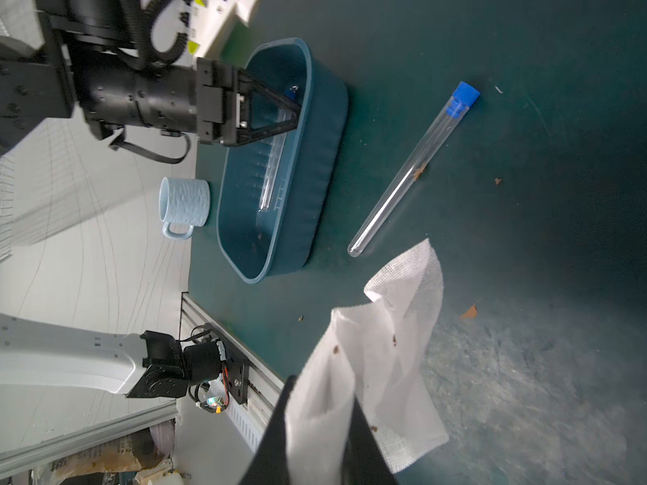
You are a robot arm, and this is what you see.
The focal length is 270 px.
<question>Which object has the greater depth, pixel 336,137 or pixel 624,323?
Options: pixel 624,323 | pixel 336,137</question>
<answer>pixel 336,137</answer>
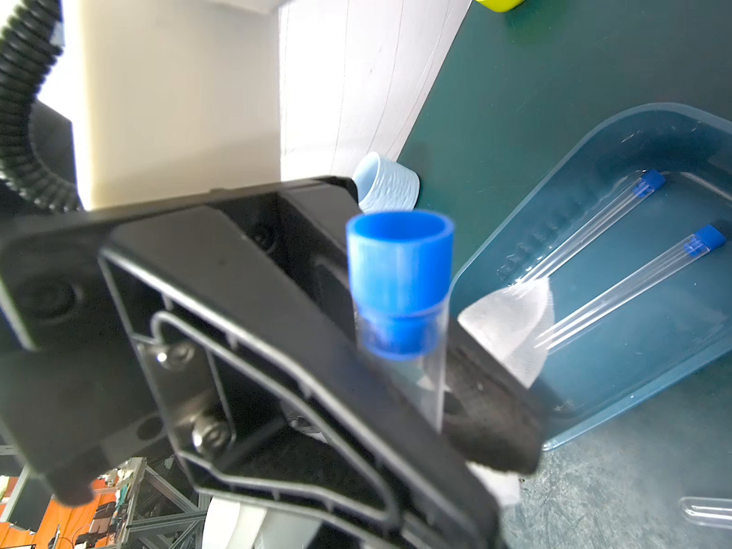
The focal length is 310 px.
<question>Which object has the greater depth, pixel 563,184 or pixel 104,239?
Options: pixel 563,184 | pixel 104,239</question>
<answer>pixel 563,184</answer>
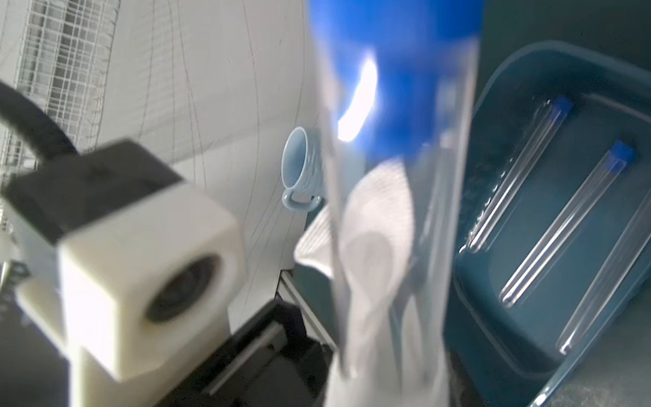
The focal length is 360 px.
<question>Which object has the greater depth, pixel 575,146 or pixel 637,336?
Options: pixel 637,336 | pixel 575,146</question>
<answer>pixel 575,146</answer>
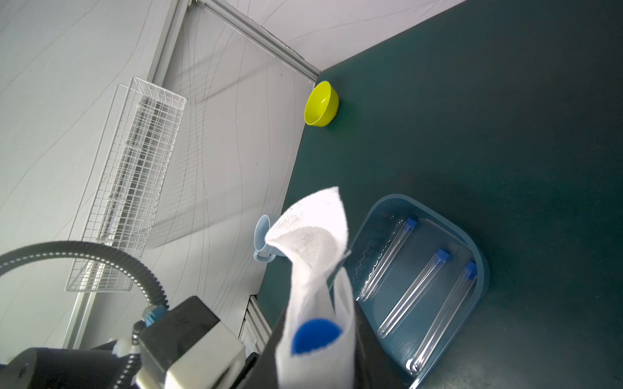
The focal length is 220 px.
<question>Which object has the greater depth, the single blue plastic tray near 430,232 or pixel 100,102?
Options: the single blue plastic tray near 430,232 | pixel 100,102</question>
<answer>pixel 100,102</answer>
